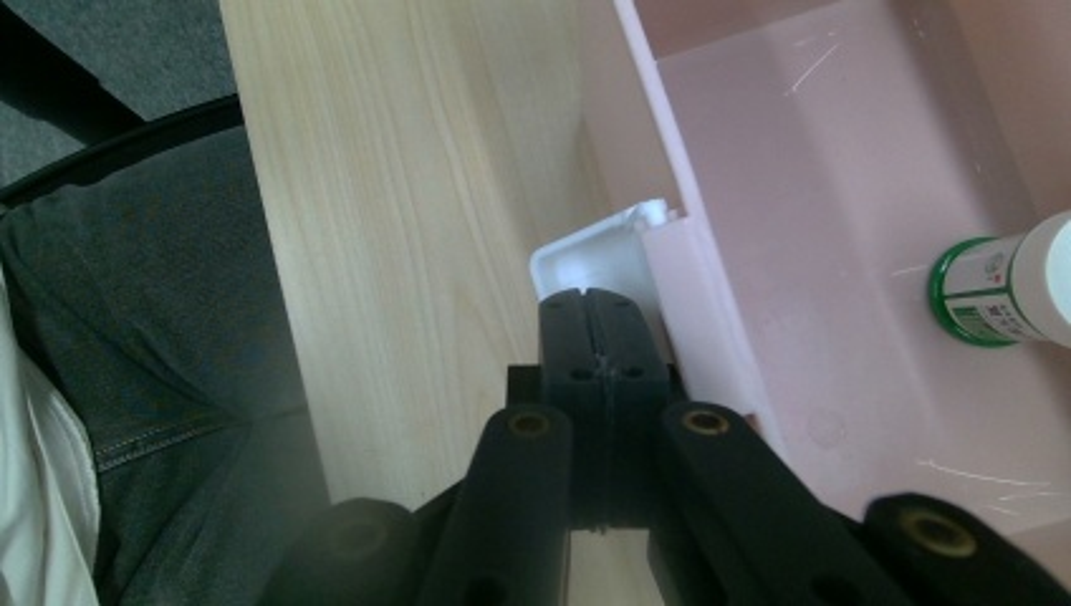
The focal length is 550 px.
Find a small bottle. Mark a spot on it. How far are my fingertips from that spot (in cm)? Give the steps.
Where the fingertips would meet: at (577, 334), depth: about 11.2 cm
Small bottle: at (1001, 276), depth: about 16.0 cm
Ahead = object depth - fingertip depth = 16.0 - 11.2 = 4.8 cm
Right of the fingertips: about 12.8 cm
Down from the fingertips: about -1.4 cm
Straight-line distance = sqrt(ahead^2 + right^2 + down^2) = sqrt(4.8^2 + 12.8^2 + (-1.4)^2) = 13.7 cm
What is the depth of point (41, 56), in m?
0.346
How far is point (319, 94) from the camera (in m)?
0.231
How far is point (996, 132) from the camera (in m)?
0.198
